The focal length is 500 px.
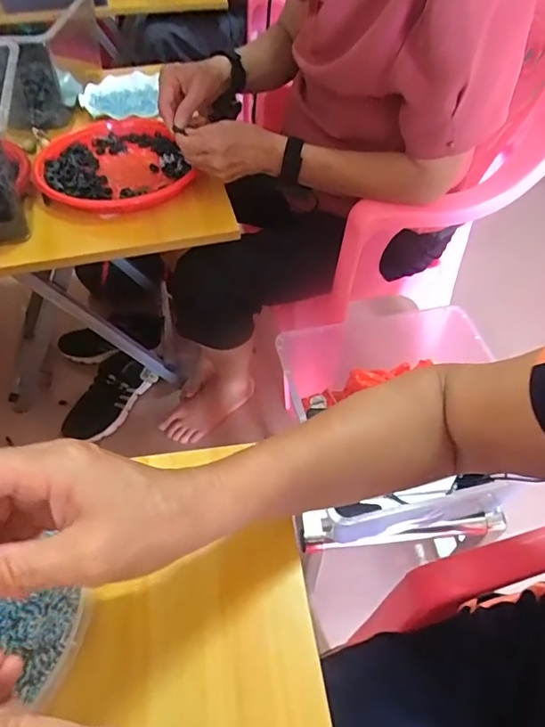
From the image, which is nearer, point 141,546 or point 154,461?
point 141,546

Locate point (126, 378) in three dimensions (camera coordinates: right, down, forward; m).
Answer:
(-0.317, 0.032, 1.096)

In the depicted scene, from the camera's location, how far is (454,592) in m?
0.401

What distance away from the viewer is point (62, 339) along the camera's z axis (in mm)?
1137

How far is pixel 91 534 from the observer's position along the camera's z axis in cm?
22.9

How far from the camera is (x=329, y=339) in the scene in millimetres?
762

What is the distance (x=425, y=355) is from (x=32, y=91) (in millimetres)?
797

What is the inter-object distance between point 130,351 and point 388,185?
0.573 meters

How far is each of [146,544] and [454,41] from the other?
0.661 m

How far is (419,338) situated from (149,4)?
4.180 feet

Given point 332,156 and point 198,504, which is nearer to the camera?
point 198,504

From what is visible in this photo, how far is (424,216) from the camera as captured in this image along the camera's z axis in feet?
2.280

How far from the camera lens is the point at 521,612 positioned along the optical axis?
17.53 inches

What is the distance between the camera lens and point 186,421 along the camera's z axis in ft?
3.323

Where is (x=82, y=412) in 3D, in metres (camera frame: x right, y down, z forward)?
(-0.380, 0.099, 1.006)

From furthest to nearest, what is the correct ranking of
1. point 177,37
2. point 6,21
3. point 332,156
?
point 177,37 → point 6,21 → point 332,156

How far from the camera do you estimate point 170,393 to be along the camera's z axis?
1083 millimetres

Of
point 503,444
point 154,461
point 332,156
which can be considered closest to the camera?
point 503,444

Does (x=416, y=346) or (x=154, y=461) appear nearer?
(x=154, y=461)

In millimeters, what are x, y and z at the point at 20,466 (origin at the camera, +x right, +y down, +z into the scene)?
(-113, 46, 224)

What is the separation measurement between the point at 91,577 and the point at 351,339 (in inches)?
23.37

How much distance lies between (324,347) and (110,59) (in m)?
1.201

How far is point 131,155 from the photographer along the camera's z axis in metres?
0.775
